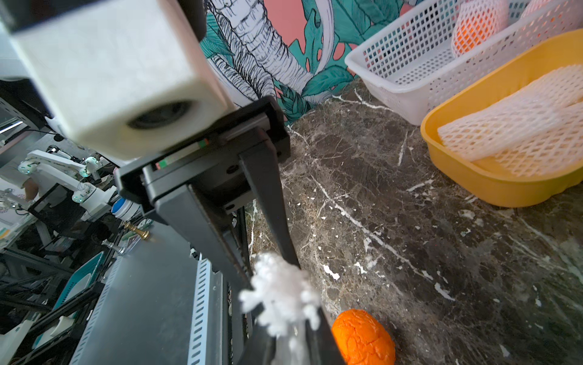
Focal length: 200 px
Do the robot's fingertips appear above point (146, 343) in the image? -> yes
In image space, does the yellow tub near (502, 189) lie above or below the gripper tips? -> above
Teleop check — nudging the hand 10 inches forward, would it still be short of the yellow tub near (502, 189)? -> no
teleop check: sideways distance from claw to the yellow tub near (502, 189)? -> right: 230 millimetres
